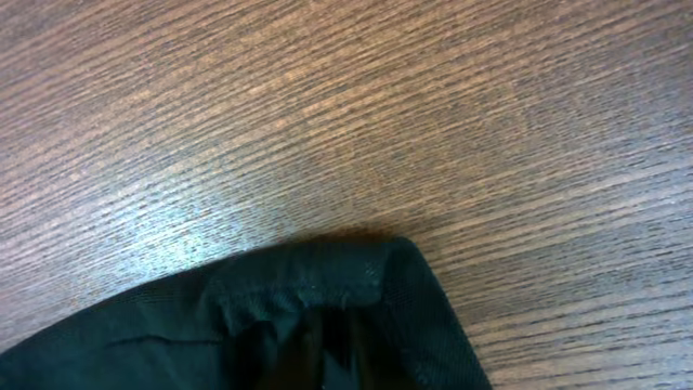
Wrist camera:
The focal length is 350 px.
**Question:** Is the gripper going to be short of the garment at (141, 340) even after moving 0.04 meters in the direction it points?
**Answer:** No.

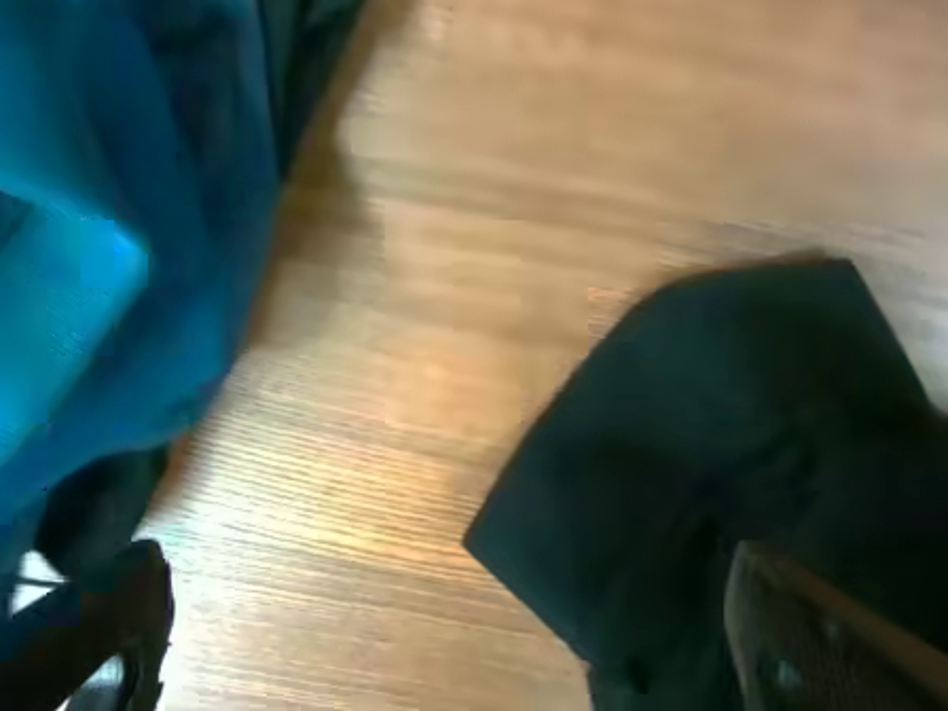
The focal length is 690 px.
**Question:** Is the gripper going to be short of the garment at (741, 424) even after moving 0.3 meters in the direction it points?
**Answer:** No.

